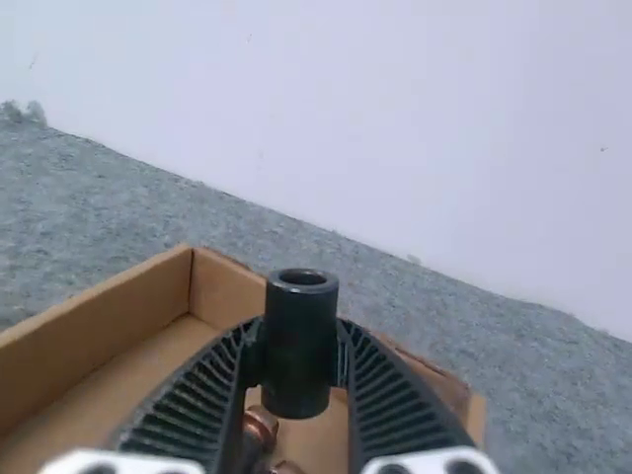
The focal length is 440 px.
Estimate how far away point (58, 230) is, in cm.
27.6
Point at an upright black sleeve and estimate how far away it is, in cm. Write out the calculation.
Location: (300, 337)
Opposite edges: (295, 418), (301, 269)
Apparent size = sqrt((301 - 295)^2 + (418 - 269)^2) = 149 px
Physical size ≈ 3.8 cm
Depth = focal length * physical size / apparent size = 440 * 3.8 / 149 = 11.2 cm
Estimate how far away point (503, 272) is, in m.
0.37
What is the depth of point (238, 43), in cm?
34.0
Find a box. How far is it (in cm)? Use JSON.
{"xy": [108, 331], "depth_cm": 18.6}
